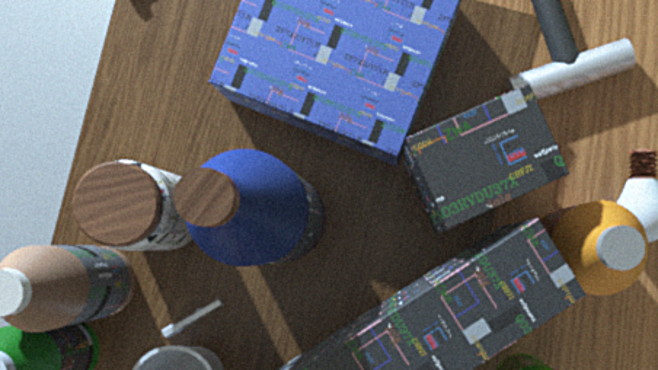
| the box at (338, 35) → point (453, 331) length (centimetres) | 26 |
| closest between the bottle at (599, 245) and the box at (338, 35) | bottle |
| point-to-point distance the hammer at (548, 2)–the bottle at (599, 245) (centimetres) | 26 |
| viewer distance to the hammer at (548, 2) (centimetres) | 70 |
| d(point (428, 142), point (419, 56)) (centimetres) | 12 |
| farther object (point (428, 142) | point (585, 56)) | point (585, 56) |
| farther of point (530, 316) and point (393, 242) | point (393, 242) |
